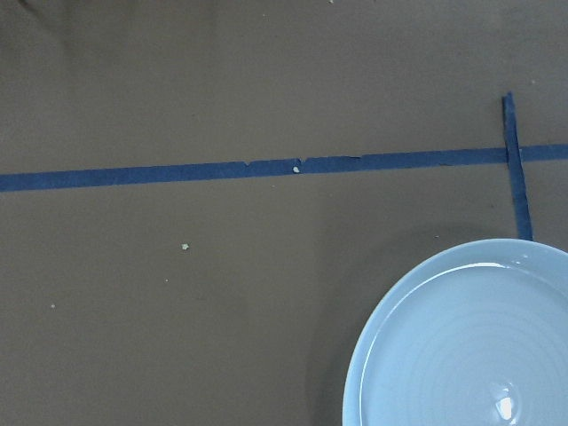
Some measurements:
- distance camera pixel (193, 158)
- about 23.7cm
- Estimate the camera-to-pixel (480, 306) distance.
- about 23.2cm
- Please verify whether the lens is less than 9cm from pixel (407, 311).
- no
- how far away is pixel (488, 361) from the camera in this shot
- about 22.9cm
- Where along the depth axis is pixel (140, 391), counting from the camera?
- about 22.1cm
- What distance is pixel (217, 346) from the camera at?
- about 22.7cm
